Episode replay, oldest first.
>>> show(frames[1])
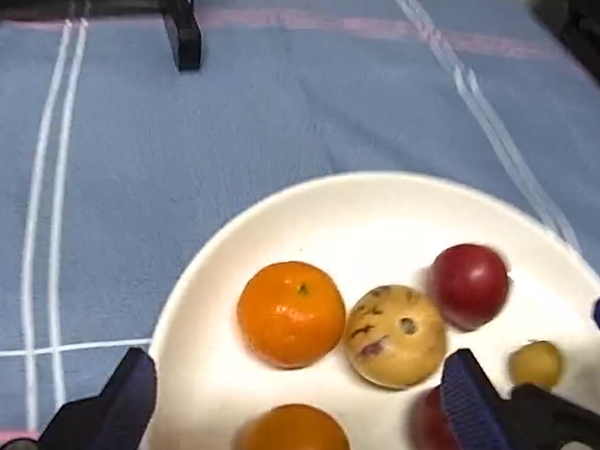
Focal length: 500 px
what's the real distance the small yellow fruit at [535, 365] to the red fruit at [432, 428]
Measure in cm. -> Roughly 6.9cm.
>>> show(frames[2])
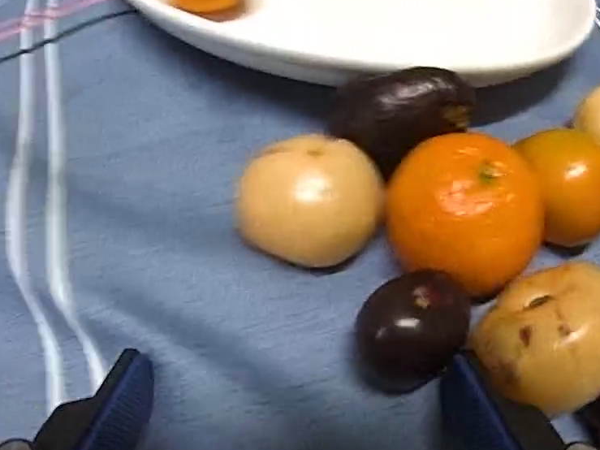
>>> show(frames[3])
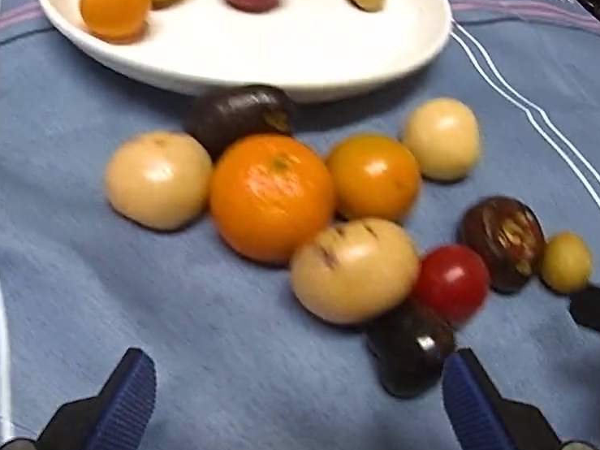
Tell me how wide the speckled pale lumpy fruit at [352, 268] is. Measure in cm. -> Roughly 4.1cm.
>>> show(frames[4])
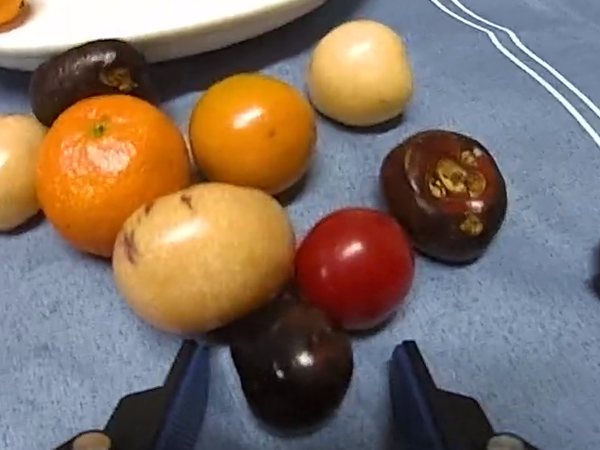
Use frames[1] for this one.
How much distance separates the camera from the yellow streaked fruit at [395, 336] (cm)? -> Roughly 19.8cm.
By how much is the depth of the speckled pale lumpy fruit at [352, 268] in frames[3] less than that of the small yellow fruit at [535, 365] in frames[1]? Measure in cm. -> 6.5cm.
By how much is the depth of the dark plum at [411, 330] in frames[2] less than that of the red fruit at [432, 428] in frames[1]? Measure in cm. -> 7.5cm.
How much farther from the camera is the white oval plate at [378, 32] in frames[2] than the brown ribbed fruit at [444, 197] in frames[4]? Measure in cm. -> 7.3cm.
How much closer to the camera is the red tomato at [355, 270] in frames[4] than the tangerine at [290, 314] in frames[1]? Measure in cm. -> 7.5cm.
